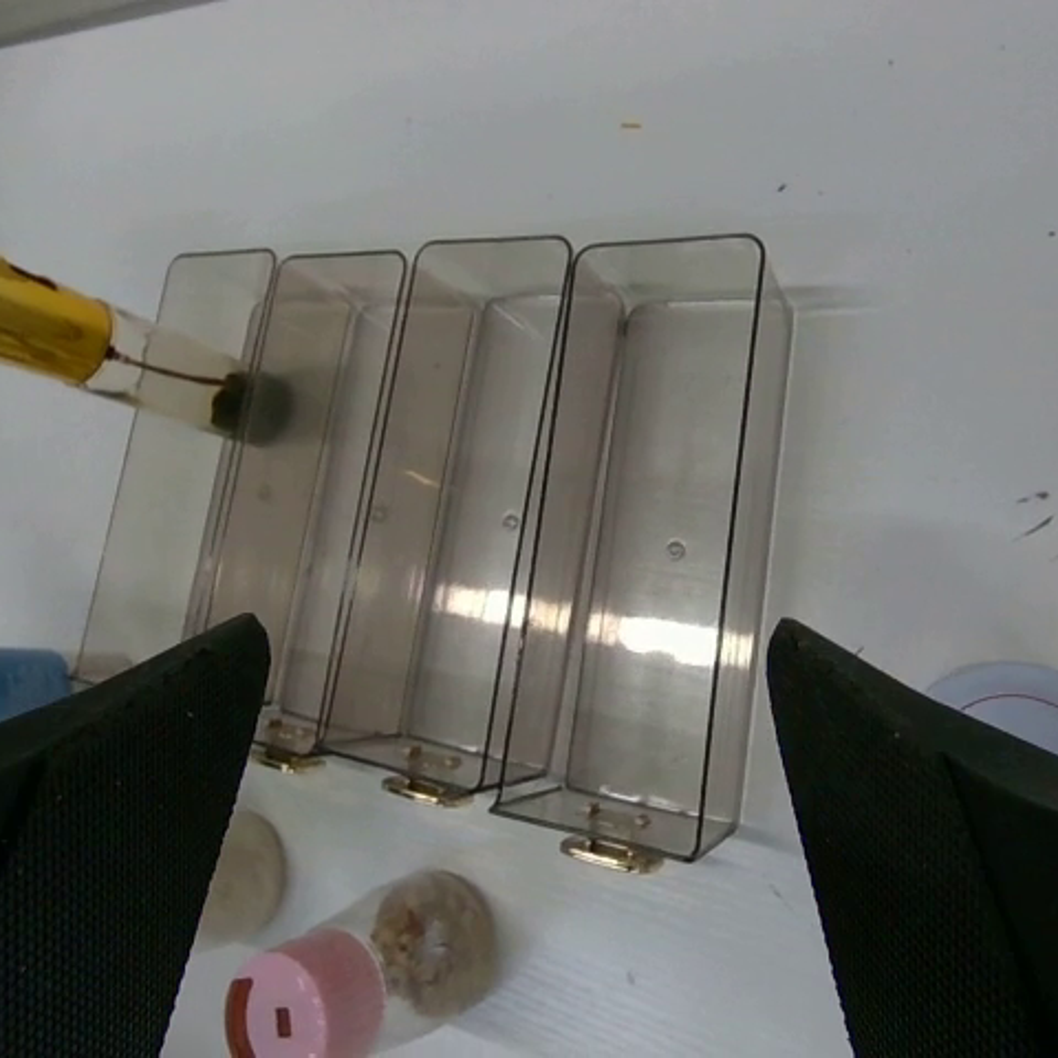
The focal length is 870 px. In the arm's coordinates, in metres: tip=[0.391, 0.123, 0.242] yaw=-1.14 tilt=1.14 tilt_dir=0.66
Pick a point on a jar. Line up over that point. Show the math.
Jar: at (400, 964)
Spot straight below the gripper: (781, 679)
Error right in the image: about -0.139 m
Error up in the image: about -0.110 m
Image right, in the arm's axes = (cos(yaw), sin(yaw)) = (cos(-1.14), sin(-1.14)) = (0.418, -0.909)
Image up, in the arm's axes = (-sin(yaw), cos(yaw)) = (0.909, 0.418)
Move = error right * image right + error up * image up = -0.139 * (0.418, -0.909) + (-0.110) * (0.909, 0.418) = (-0.158, 0.080) m
New position = tip + move = (0.391, 0.123) + (-0.158, 0.080) = (0.233, 0.203) m
Length of the move = sqrt((-0.158)^2 + 0.080^2) = 0.177 m
Lined up already (within 0.02 m)? 0.177 >= 0.02, so no
